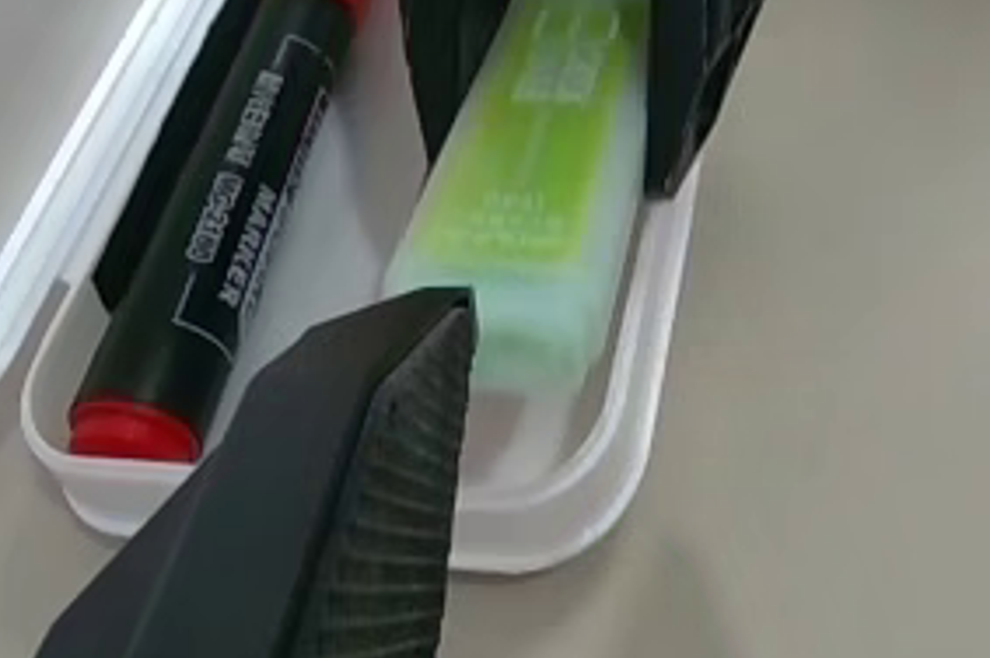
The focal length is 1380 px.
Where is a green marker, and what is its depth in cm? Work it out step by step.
Location: (536, 141)
Endpoints: (466, 105), (646, 150)
Size in the image = sqrt((646 - 466)^2 + (150 - 105)^2) = 186 px
Physical size: about 2.4 cm
Distance = focal length * physical size / size in the image = 1380 * 2.4 / 186 = 17.8 cm
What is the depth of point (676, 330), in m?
0.197
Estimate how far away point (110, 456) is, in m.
0.183
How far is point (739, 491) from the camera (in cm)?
18.2
